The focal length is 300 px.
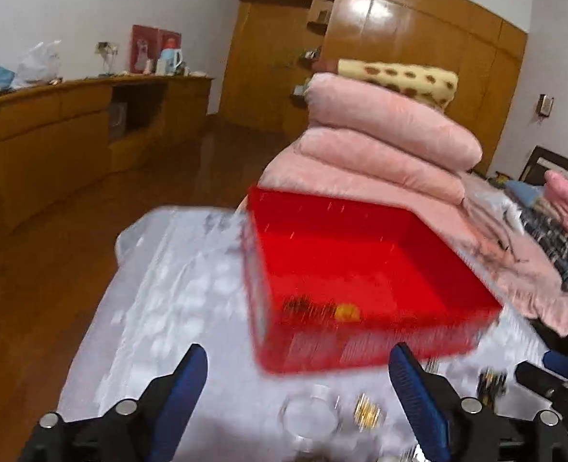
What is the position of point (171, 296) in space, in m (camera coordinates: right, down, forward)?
(-0.107, 0.059, 0.261)

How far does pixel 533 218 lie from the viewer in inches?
39.91

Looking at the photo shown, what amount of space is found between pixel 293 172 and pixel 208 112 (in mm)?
3186

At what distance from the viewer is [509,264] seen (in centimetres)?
75.3

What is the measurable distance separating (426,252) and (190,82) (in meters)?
2.401

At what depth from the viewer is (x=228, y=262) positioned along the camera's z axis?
327 mm

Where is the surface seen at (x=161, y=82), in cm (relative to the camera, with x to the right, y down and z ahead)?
(-86.9, -108.0, 179.3)

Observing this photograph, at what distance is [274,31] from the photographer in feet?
10.434

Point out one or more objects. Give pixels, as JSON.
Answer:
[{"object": "single yellow bead", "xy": [345, 311]}]

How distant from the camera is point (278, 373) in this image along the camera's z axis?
20.5 cm

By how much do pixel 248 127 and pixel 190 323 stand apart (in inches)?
150.65

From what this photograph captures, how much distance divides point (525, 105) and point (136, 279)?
3.703m

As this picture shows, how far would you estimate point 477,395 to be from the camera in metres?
0.209

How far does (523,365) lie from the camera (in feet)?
0.472

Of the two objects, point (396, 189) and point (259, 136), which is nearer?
point (396, 189)

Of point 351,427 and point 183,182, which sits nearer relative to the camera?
point 351,427

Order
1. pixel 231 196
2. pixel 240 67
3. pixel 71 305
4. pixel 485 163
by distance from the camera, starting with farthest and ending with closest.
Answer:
pixel 240 67
pixel 485 163
pixel 231 196
pixel 71 305

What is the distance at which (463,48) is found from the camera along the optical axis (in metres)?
2.429
